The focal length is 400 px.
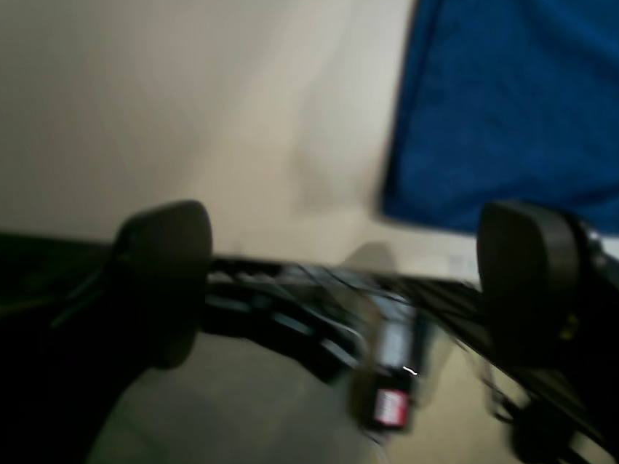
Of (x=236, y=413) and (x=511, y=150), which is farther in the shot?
(x=236, y=413)

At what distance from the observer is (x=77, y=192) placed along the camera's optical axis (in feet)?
0.485

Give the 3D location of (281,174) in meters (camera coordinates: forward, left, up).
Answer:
(0.152, 0.010, 0.021)

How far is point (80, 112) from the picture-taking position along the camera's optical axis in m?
0.147

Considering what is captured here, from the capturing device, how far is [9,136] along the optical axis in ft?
0.480

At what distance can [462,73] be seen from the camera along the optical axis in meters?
0.155

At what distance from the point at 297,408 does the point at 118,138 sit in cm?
90.4

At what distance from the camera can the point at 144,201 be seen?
0.489 ft

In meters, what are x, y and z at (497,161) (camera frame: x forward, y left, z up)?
(0.157, -0.078, 0.029)

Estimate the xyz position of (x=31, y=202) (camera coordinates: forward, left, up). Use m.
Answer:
(0.147, 0.095, 0.010)

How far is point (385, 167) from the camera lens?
155 millimetres

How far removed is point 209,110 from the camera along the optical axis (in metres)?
0.149

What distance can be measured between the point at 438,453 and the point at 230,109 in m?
1.016

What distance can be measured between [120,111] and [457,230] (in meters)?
0.134

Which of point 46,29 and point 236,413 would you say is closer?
point 46,29

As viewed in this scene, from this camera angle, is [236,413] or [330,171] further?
[236,413]

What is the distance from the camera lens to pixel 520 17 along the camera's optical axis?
156 mm

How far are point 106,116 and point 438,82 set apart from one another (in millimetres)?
123

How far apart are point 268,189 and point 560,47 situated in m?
0.135

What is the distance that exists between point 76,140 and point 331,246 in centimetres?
9.7

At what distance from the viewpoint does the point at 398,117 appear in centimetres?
15.4
